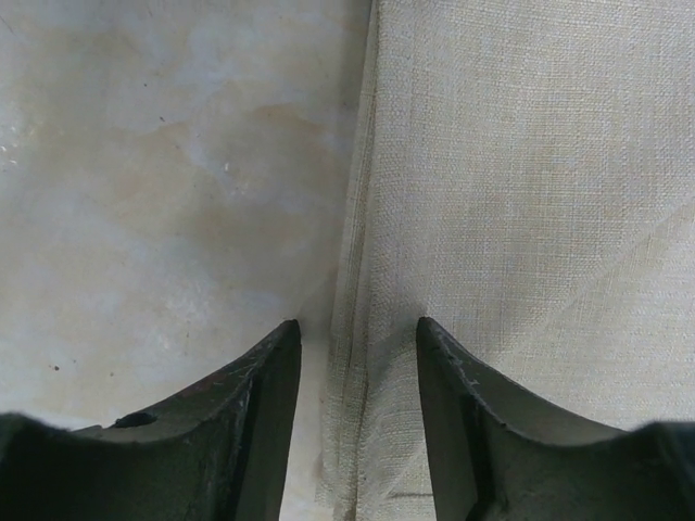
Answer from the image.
Would point x=172, y=348 be more than 34 cm from the camera in this shot? Answer yes or no.
=> no
Would point x=381, y=90 be more than 9 cm from the camera in this shot? Answer yes or no.
=> yes
Would point x=368, y=371 be more than 7 cm from the camera in this shot? Answer yes or no.
=> yes
